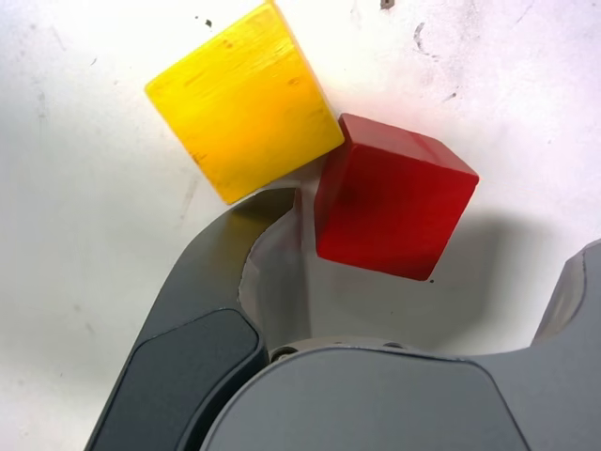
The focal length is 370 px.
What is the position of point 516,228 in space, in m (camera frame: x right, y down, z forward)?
(0.096, 0.001, 0.159)

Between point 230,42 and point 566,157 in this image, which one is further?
point 566,157

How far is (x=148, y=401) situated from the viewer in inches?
2.42

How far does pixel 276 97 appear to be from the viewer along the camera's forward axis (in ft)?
0.315

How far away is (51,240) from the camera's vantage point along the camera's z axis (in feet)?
0.537

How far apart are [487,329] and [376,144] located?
0.136 m

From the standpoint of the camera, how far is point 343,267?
170mm

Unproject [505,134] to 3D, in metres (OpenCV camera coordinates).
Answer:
(0.080, -0.035, 0.140)

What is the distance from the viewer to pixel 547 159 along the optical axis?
145 mm

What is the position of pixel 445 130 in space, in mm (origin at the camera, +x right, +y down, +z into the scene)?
(56, -37, 139)

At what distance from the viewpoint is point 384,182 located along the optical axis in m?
0.107

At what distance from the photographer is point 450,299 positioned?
178mm

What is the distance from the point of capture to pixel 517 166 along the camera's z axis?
14.6 cm

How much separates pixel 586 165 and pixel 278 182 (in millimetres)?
124

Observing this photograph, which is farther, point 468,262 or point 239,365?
point 468,262

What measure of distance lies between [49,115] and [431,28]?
0.142m

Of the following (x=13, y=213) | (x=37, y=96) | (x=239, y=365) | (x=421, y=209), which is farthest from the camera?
(x=13, y=213)

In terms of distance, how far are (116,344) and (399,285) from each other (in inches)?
5.94

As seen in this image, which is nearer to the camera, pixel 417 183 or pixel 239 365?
pixel 239 365

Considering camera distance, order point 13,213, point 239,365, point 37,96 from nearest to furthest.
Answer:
point 239,365, point 37,96, point 13,213

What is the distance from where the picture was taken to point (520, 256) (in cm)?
16.6

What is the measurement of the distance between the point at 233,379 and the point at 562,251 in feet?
0.547

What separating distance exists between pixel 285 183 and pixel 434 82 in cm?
6.7
